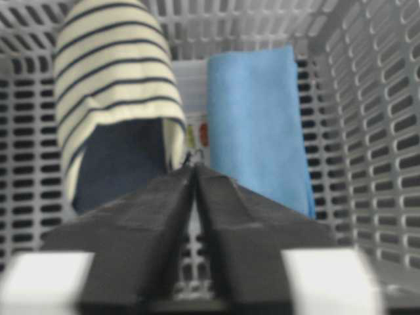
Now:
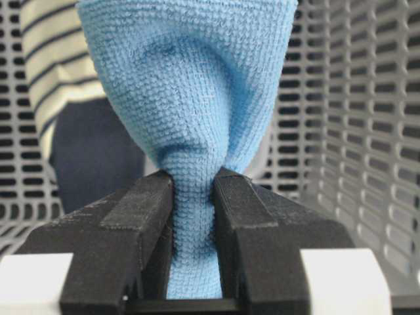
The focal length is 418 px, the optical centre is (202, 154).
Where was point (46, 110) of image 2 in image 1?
[75, 140]
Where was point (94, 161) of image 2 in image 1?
[119, 198]
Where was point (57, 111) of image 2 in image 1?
[86, 137]
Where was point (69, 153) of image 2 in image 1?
[94, 190]
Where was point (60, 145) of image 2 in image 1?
[86, 181]
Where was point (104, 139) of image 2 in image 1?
[129, 175]
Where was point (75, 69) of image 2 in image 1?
[105, 97]
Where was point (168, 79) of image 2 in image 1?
out of view
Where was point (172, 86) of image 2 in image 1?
out of view
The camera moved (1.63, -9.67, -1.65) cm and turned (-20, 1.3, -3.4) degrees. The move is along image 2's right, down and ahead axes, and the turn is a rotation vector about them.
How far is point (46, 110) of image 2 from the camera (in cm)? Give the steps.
Match in image 1: (75, 140)
Lens distortion: small
With the camera's turn undone = (75, 140) rotated by (20, -1.3, 3.4) degrees = (59, -24)
Parallax in y = -24 - 110 = -134 px
Pixels from centre = -24 - 154 = -178 px
Depth = (focal length * move down - pixels from centre * move ahead) / parallax = (418 * (-9.67) - (-178) * (-1.65)) / (-134) = (-4042.06 - 293.7) / (-134) = -4335.76 / (-134) = 32.4 cm
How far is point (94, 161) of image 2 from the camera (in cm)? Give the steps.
Match in image 1: (119, 198)
Lens distortion: small
With the camera's turn undone = (119, 198) rotated by (20, -1.3, 3.4) degrees = (109, 44)
Parallax in y = 44 - 161 = -117 px
Pixels from centre = 44 - 154 = -110 px
Depth = (focal length * move down - pixels from centre * move ahead) / parallax = (418 * (-9.67) - (-110) * (-1.65)) / (-117) = (-4042.06 - 181.5) / (-117) = -4223.56 / (-117) = 36.1 cm
